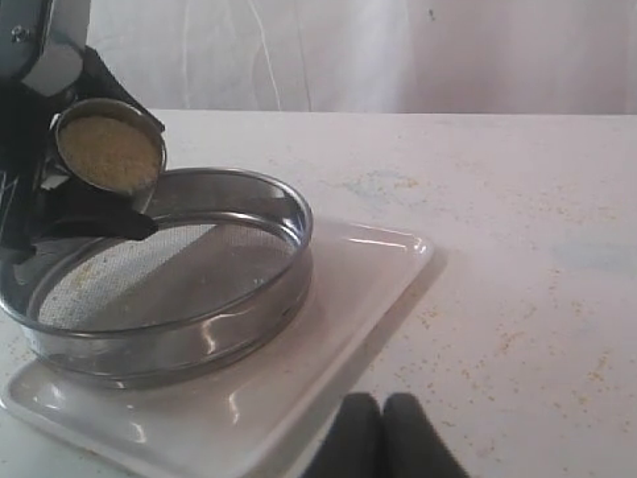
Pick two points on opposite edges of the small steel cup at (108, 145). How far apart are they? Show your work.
Physical span ≈ 4.9 cm
Edge pixels: (89, 184), (129, 105)
Span in the image = √((129 − 89)² + (184 − 105)²) = 89 px
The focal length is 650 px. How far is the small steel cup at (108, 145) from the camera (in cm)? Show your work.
Distance from the camera = focal length × physical span ÷ span in the image = 650 × 4.9 ÷ 89 = 35.8 cm
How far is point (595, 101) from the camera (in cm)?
71.1
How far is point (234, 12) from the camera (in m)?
0.831
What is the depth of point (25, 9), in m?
0.319
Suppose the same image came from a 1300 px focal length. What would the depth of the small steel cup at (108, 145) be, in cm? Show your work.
Distance from the camera = focal length × physical span ÷ span in the image = 1300 × 4.9 ÷ 89 = 71.6 cm
